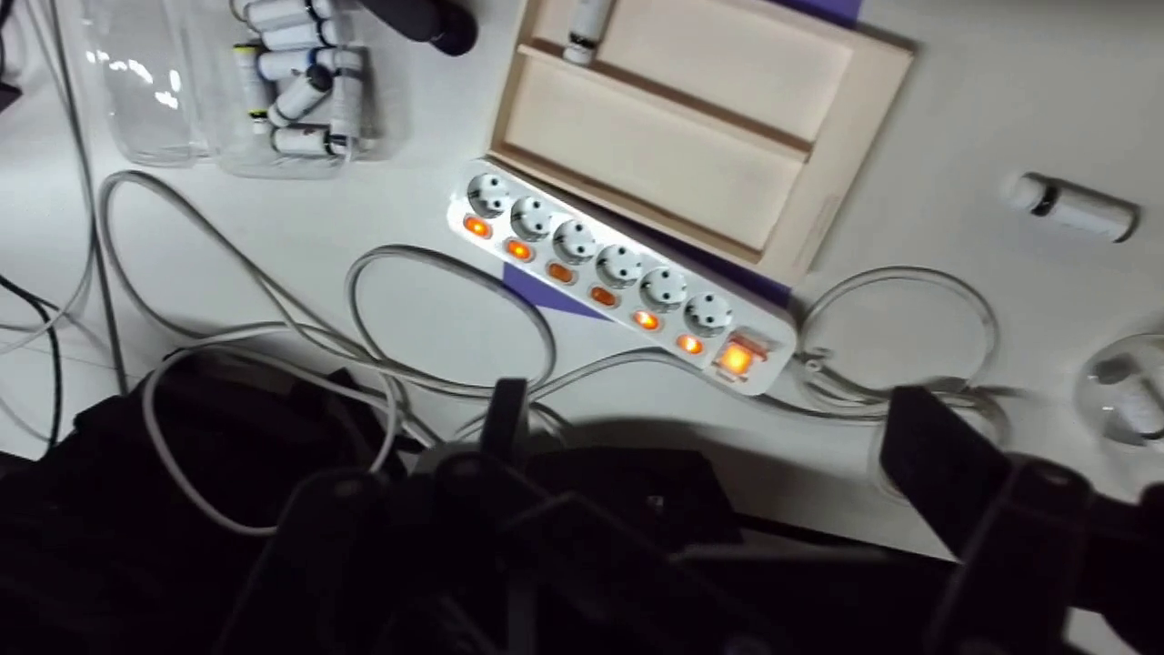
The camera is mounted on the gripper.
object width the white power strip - 3in
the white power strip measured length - 12in
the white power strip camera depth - 22in
